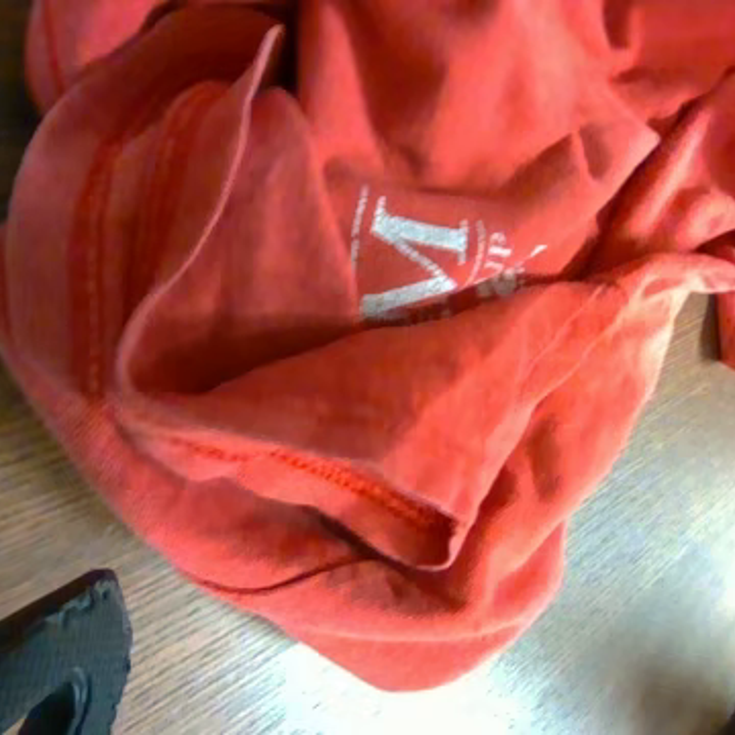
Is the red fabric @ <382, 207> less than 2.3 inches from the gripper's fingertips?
nope
